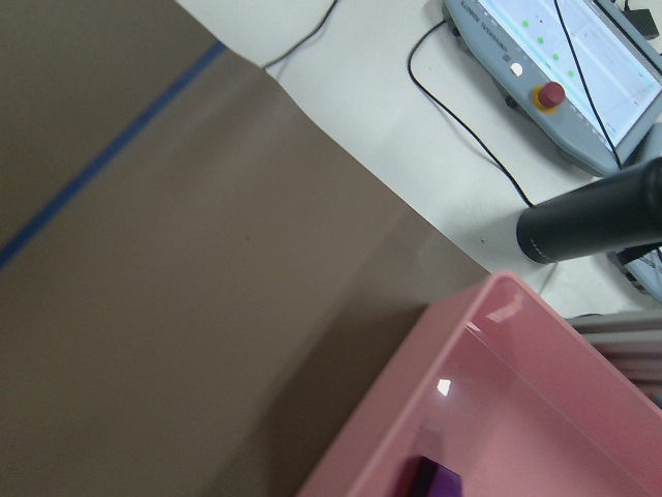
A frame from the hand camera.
1. For this image, is the spot at pixel <637, 120> less than 20 inches away from the camera?
Options: Yes | No
No
2. Find the distance between the spot at pixel <235, 278> and the camera.
Options: 15 inches | 27 inches | 48 inches
15 inches
3. Let me know how far beyond the spot at pixel <369, 227> the spot at pixel <569, 162> sits along the viewing direction.
Options: 2 inches | 8 inches | 3 inches | 5 inches
8 inches
